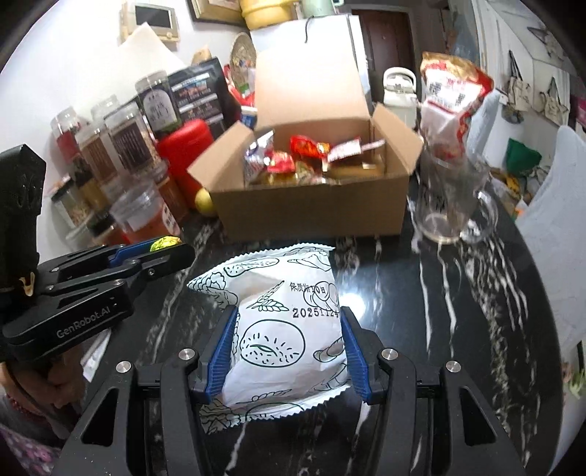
| the surface at [430, 321] z distance from camera | 181 millimetres. |
| distance camera to the red snack bag seen at [447, 95] | 244 millimetres. |
| white snack packet (x, y) | [286, 326] |
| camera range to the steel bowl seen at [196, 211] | Not in the image. |
